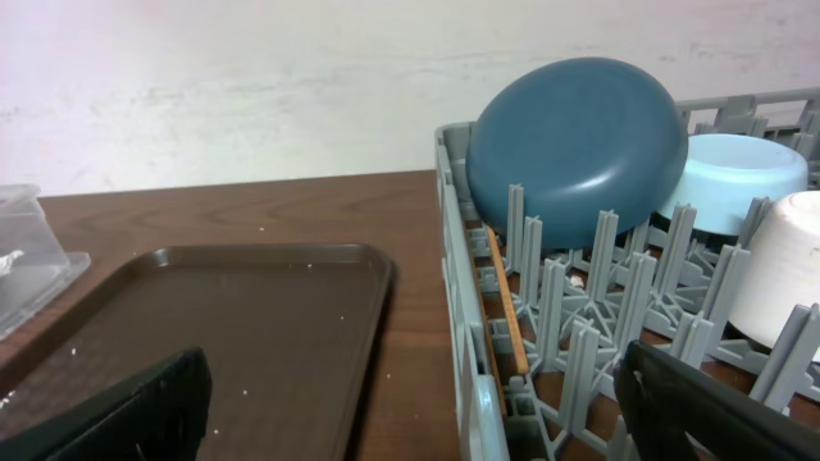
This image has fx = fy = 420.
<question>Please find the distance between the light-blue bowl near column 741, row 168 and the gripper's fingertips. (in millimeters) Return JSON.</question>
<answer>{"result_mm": 349}</answer>
